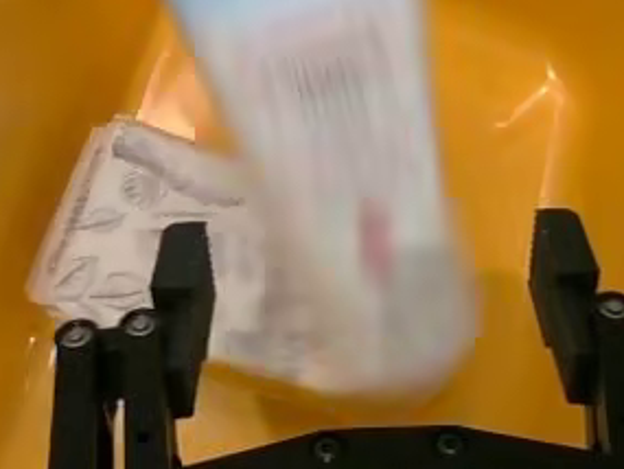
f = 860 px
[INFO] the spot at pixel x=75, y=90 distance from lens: 11.2 inches
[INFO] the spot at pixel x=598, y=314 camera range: 6.0 inches
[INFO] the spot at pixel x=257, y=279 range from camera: 10.9 inches
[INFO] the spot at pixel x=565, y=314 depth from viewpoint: 6.1 inches
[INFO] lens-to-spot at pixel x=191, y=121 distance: 13.2 inches
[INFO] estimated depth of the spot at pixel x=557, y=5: 12.9 inches
